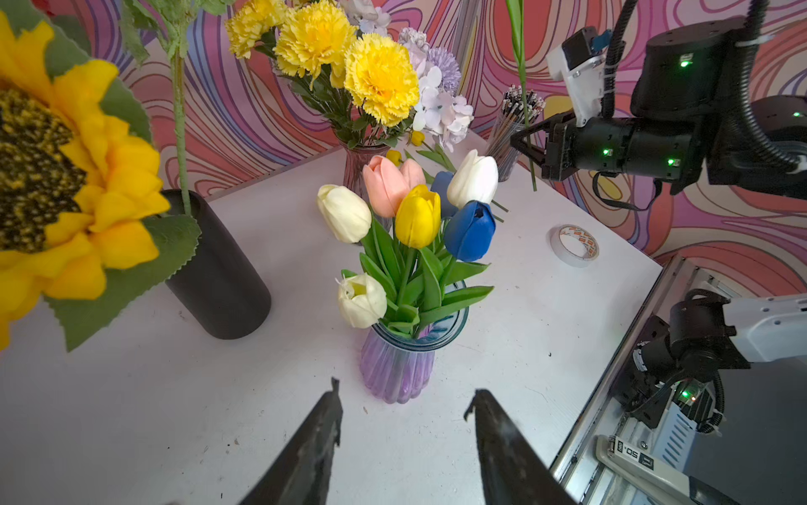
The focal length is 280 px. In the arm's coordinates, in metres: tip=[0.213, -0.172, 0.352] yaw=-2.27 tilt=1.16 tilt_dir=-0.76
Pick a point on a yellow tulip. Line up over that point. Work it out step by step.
Yellow tulip: at (418, 211)
Where the gripper would land: (369, 470)
Error right in the image ≈ 0.014 m
Error up in the image ≈ 0.117 m
Image right, in the arm's axes = (cos(yaw), sin(yaw)) = (cos(-2.27), sin(-2.27)) = (-0.644, -0.765)
Image up, in the arm's axes = (-sin(yaw), cos(yaw)) = (0.765, -0.644)
Move = error right · image right + error up · image up = 0.014 · (-0.644, -0.765) + 0.117 · (0.765, -0.644) = (0.080, -0.086) m
New position = tip + move = (0.213, -0.172) + (0.080, -0.086) = (0.293, -0.258) m
Length of the move = √(0.080² + (-0.086)²) = 0.117 m
Lined up before the move (within 0.02 m)? 0.117 ≥ 0.02, so no
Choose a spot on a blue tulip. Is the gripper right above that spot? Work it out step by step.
Blue tulip: at (472, 227)
Where the gripper would land: (369, 470)
Error right in the image ≈ 0.047 m
Error up in the image ≈ 0.104 m
Image right, in the arm's axes = (cos(yaw), sin(yaw)) = (cos(-2.27), sin(-2.27)) = (-0.644, -0.765)
Image up, in the arm's axes = (-sin(yaw), cos(yaw)) = (0.765, -0.644)
Move = error right · image right + error up · image up = 0.047 · (-0.644, -0.765) + 0.104 · (0.765, -0.644) = (0.049, -0.103) m
New position = tip + move = (0.213, -0.172) + (0.049, -0.103) = (0.262, -0.275) m
Length of the move = √(0.049² + (-0.103)²) = 0.114 m
Lined up (within 0.02 m)? 0.114 ≥ 0.02, so no
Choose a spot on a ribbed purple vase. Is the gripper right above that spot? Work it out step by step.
Ribbed purple vase: at (396, 363)
Where the gripper would land: (369, 470)
Error right in the image ≈ 0.020 m
Error up in the image ≈ 0.085 m
Image right, in the arm's axes = (cos(yaw), sin(yaw)) = (cos(-2.27), sin(-2.27)) = (-0.644, -0.765)
Image up, in the arm's axes = (-sin(yaw), cos(yaw)) = (0.765, -0.644)
Move = error right · image right + error up · image up = 0.020 · (-0.644, -0.765) + 0.085 · (0.765, -0.644) = (0.052, -0.070) m
New position = tip + move = (0.213, -0.172) + (0.052, -0.070) = (0.265, -0.242) m
Length of the move = √(0.052² + (-0.070)²) = 0.087 m
Lined up (within 0.02 m)? 0.087 ≥ 0.02, so no
